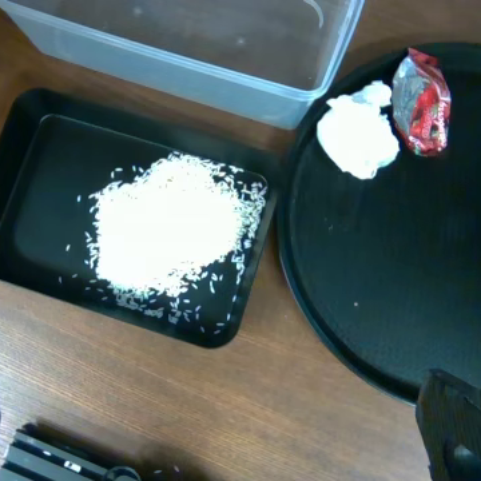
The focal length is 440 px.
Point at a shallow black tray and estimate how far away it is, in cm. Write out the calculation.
Location: (68, 139)
Endpoints: (91, 308), (149, 120)
Apparent span = √((149 - 91)² + (308 - 120)²) = 197 px
Real span ≈ 19.5 cm
Distance = focal length × real span / apparent span = 440 × 19.5 / 197 = 43.6 cm
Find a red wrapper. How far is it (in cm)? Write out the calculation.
Location: (421, 92)
Endpoints: (417, 153), (424, 54)
Apparent span = √((424 - 417)² + (153 - 54)²) = 99 px
Real span ≈ 9.7 cm
Distance = focal length × real span / apparent span = 440 × 9.7 / 99 = 43.1 cm
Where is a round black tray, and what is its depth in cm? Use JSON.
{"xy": [442, 259], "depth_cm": 41.9}
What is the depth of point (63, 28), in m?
0.374
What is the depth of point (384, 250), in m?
0.422
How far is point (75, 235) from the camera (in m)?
0.432
